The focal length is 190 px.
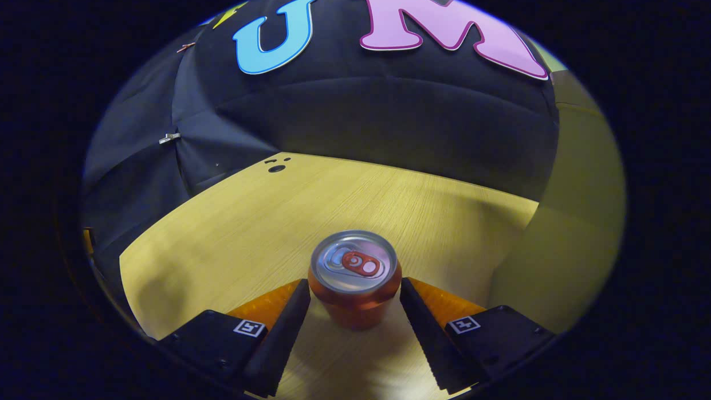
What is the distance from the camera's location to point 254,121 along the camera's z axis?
1.658 ft

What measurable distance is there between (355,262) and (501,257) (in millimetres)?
246

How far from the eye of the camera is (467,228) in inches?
10.19

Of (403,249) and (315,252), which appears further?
(403,249)

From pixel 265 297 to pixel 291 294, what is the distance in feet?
0.063

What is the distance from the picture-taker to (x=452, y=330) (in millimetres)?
55

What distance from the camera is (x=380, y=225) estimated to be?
28.1cm

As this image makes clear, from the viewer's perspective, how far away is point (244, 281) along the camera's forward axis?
0.193 metres

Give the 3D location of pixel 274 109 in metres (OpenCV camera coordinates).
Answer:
(-0.234, -0.304, 0.440)

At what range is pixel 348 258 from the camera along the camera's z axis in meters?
0.107

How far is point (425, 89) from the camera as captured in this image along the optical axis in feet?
0.843

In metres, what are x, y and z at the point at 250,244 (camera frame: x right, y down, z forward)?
(-0.168, 0.080, 0.251)

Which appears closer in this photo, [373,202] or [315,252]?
[315,252]

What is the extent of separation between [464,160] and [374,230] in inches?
10.12

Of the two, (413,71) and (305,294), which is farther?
(413,71)

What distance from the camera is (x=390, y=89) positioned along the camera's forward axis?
0.288 m

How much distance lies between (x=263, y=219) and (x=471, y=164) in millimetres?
435
